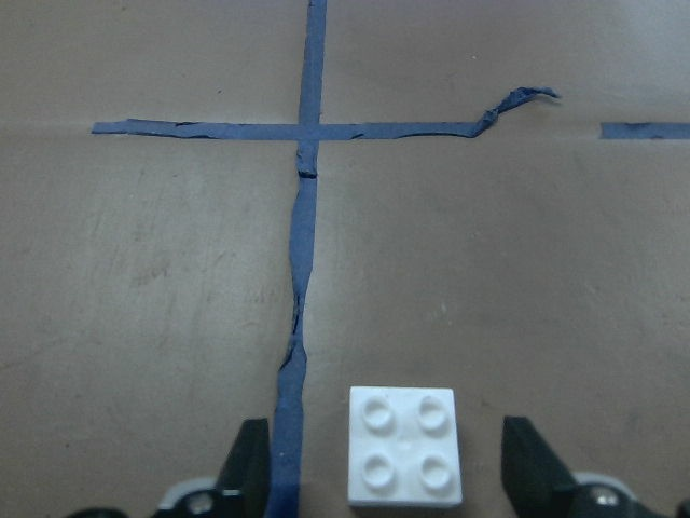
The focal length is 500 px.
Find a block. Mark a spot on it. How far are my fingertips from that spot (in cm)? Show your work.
Where the fingertips would meet: pixel (385, 443), depth: about 16.0 cm
Block: pixel (403, 431), depth: about 14.6 cm
Forward = object depth - fingertip depth = 14.6 - 16.0 = -1.4 cm
Right of the fingertips: about 0.5 cm
Down from the fingertips: about -0.9 cm
Total distance = sqrt(forward^2 + right^2 + down^2) = sqrt((-1.4)^2 + 0.5^2 + (-0.9)^2) = 1.7 cm
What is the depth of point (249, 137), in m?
0.233
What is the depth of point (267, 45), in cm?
26.6
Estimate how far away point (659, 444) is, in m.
0.162
